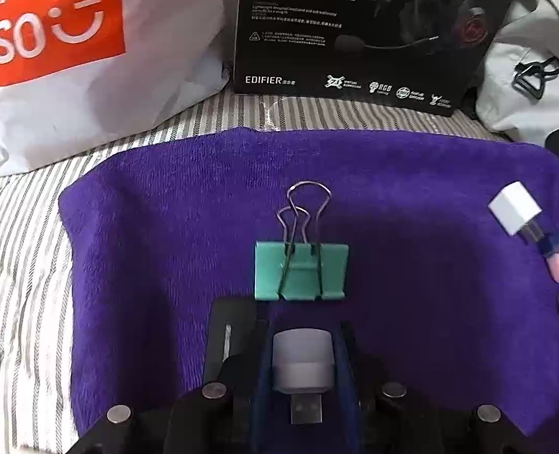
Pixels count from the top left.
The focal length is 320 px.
Which of these is closer to the viewer: point (x=229, y=162) or point (x=223, y=451)?
=> Point (x=223, y=451)
Tell me how far into the scene point (x=516, y=161) sits, measured from the camera. Answer in m.
=> 0.191 meters
depth check: point (x=380, y=377) vs point (x=68, y=336), which is farther
=> Point (x=68, y=336)
What's the distance from my viewpoint to point (x=339, y=232) (m)?
=> 0.166 meters
i need the depth for point (x=106, y=89)
Answer in m.
=> 0.146 meters
I need the actual distance from point (x=223, y=451) to point (x=516, y=161), not the on-screen one. Answer in m.
=> 0.261 meters
